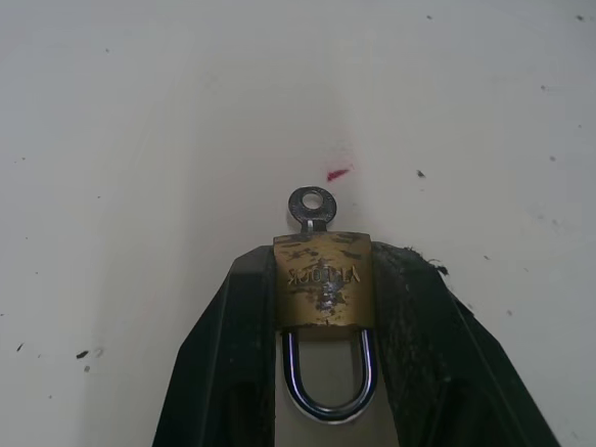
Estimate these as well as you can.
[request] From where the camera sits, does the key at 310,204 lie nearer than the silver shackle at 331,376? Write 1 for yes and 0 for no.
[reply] 0
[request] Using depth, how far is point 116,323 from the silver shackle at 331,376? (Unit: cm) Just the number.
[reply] 5.7
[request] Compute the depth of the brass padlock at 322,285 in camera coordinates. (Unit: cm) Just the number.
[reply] 8.8
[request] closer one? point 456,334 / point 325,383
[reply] point 456,334
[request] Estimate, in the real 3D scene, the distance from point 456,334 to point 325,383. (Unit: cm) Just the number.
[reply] 3.6
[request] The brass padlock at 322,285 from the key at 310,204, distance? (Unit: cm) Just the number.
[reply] 3.0
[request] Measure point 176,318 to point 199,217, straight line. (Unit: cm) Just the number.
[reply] 2.9
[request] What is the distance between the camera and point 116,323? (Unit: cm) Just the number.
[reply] 10.3
